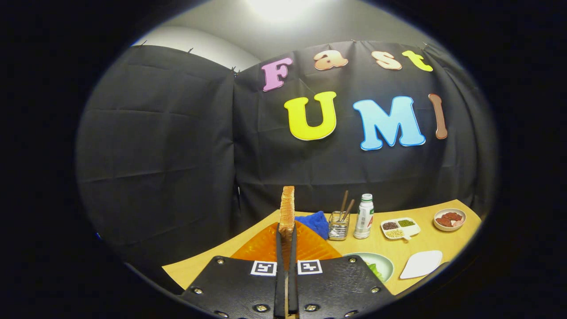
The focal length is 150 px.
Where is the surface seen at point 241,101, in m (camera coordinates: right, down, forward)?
(-0.345, -0.546, 0.943)

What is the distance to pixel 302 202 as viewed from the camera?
80.4cm

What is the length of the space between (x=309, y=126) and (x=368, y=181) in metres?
0.451

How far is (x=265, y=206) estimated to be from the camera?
0.923 m

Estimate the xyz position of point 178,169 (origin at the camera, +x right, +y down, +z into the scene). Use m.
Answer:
(-0.607, 0.024, 0.640)

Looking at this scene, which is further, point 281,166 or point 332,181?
point 281,166

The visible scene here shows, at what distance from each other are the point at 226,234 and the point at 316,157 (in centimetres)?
86.1

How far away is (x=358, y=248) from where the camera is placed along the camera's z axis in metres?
0.381

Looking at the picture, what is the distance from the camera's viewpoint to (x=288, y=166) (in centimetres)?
82.8

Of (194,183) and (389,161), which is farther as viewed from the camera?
(194,183)

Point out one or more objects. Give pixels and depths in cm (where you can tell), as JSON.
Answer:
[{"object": "round bowl", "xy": [449, 219]}, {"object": "blue cloth", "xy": [315, 223], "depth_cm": 51.6}, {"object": "small white divided dish", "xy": [401, 228], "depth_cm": 38.8}, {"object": "pale green plate", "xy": [384, 261]}, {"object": "green cap", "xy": [366, 198], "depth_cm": 41.6}, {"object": "empty white tray", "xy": [421, 264]}]

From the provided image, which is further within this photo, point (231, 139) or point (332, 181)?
point (231, 139)

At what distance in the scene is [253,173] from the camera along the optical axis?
0.940 m

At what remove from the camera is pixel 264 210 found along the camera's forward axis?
0.927 metres

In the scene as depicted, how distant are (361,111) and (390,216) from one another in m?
0.612

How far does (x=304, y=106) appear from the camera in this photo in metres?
0.761

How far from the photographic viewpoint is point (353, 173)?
665 mm

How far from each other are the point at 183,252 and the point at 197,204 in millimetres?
396
